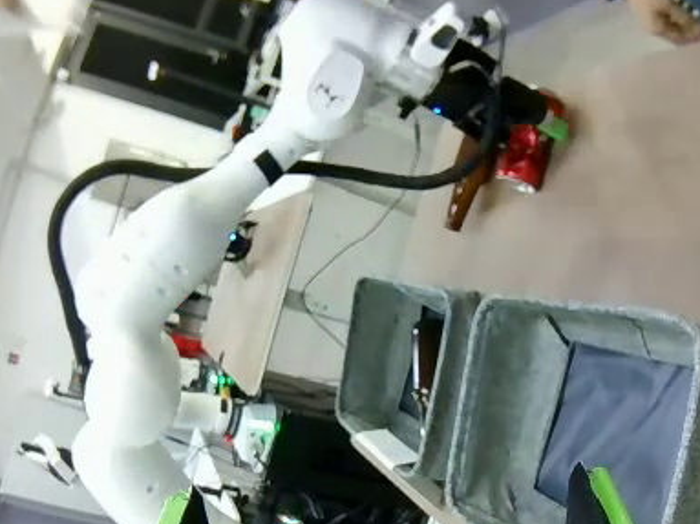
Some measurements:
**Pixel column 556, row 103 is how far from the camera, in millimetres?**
791 mm

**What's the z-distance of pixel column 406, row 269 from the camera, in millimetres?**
1118 mm

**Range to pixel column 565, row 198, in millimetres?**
748 mm

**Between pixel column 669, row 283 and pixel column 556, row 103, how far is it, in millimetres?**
320 mm

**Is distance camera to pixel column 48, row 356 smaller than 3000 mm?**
No

